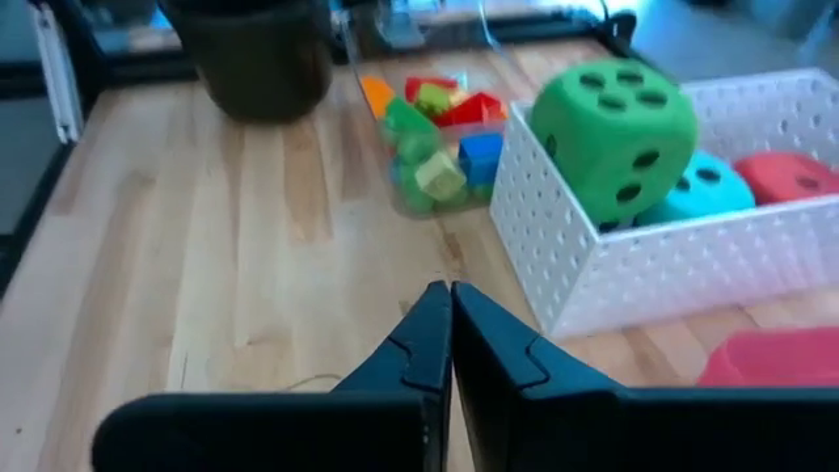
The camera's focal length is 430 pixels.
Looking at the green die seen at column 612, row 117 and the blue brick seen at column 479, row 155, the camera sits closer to the green die.
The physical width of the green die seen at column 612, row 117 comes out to 0.084 m.
